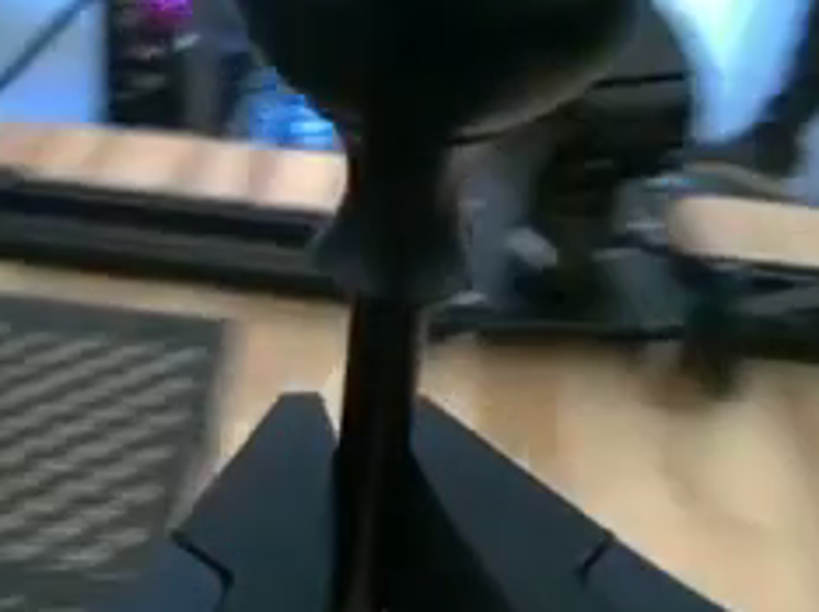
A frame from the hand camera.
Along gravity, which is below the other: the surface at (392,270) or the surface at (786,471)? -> The surface at (786,471)
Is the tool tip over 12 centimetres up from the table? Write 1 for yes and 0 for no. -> 1
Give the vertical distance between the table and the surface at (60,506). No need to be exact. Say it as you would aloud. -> Fourteen centimetres
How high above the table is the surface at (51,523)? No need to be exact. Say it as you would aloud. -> Fourteen centimetres
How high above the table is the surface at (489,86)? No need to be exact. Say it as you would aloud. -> Thirty-three centimetres
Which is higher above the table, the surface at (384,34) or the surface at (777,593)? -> The surface at (384,34)
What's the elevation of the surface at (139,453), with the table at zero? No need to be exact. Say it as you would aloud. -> Fourteen centimetres
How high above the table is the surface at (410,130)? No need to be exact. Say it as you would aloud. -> Thirty-two centimetres
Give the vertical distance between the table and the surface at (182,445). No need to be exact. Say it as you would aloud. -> Fourteen centimetres
